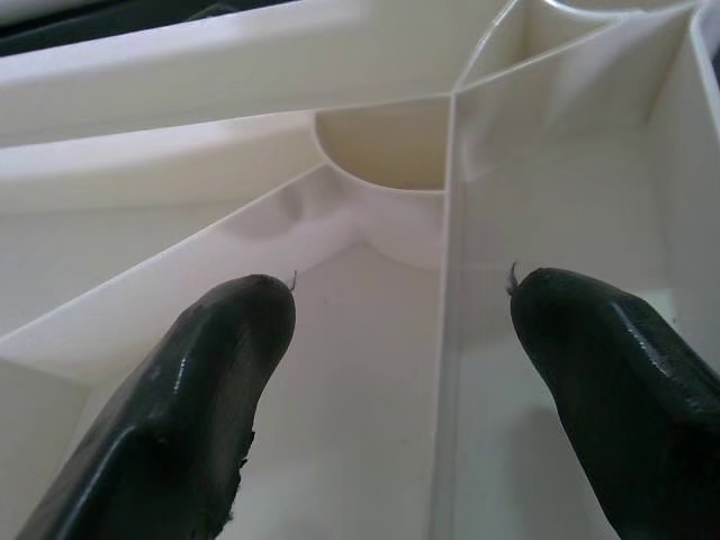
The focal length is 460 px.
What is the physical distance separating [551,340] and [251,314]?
56 millimetres

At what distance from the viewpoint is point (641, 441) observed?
63 millimetres

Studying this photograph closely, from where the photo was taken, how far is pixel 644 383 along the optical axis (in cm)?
6.2

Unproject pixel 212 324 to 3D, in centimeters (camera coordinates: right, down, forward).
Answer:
(-2.4, 0.9, 7.1)

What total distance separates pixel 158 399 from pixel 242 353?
1.8 cm

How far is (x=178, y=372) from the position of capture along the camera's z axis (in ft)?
0.201

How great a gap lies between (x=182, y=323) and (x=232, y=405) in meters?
0.015

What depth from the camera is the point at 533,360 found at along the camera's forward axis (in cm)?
9.5

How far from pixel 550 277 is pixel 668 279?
5.2 centimetres

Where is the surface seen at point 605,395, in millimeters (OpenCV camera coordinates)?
(37, 20, 70)

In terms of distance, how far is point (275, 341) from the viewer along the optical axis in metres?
0.094

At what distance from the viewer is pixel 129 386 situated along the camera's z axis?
0.062 metres

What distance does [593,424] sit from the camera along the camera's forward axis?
7.4 cm

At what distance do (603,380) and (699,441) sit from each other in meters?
0.017

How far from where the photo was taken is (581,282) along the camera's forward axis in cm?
8.0

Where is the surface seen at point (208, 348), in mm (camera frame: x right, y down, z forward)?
(-23, 12, 67)

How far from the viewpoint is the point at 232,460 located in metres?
0.071
